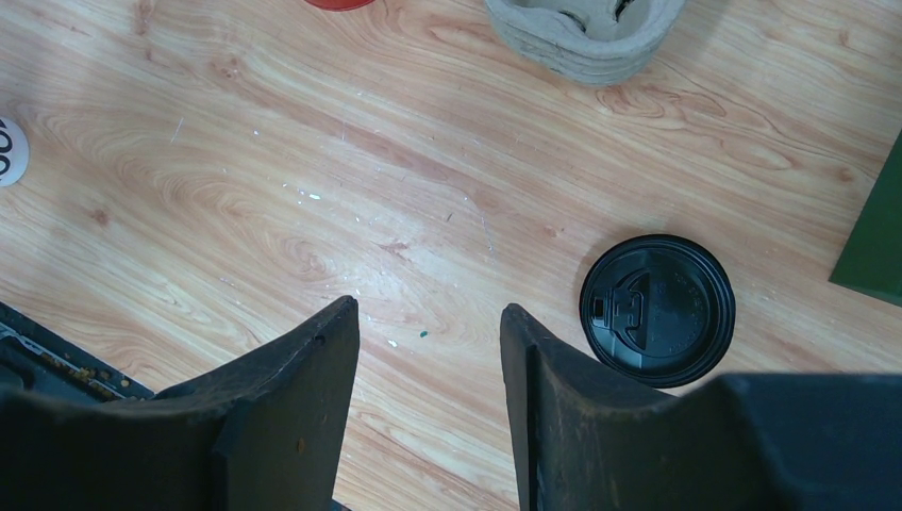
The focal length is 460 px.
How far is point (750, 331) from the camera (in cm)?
29.7
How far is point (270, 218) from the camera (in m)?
0.356
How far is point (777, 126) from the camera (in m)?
0.288
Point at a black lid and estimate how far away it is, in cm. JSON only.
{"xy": [655, 297], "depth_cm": 29.0}
